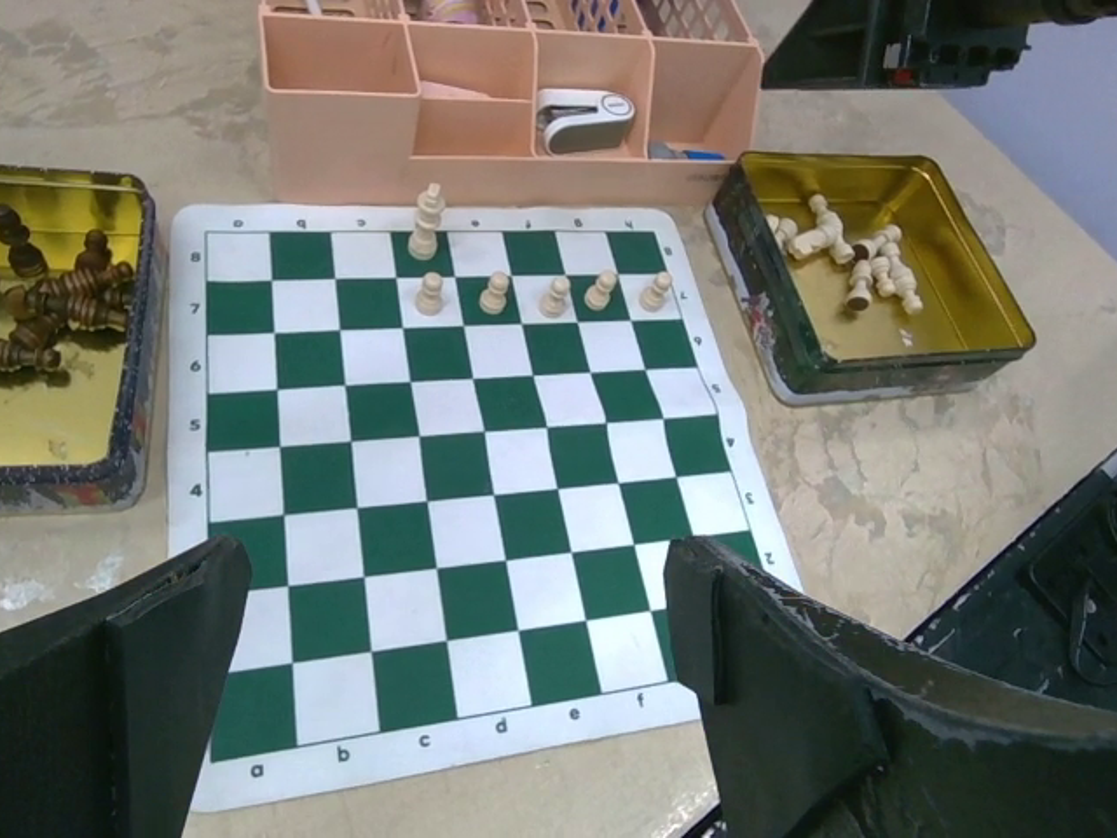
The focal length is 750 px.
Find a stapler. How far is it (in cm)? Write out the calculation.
Pixel: (583, 117)
Endpoints: (536, 121), (632, 121)
Apparent size = 632 − 536 = 96 px
Real size ≈ 6.4 cm
Distance = focal length × real size ÷ apparent size = 750 × 6.4 ÷ 96 = 50.0 cm
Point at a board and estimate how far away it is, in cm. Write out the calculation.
Pixel: (454, 463)
Endpoints: (170, 511), (754, 456)
Apparent size = √((754 − 170)² + (511 − 456)²) = 587 px
Real size ≈ 33.0 cm
Distance = focal length × real size ÷ apparent size = 750 × 33.0 ÷ 587 = 42.2 cm
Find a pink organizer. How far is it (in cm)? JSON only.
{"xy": [377, 126], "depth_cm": 42.9}
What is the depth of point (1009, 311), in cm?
49.6
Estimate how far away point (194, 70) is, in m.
0.51
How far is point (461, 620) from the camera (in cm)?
37.6
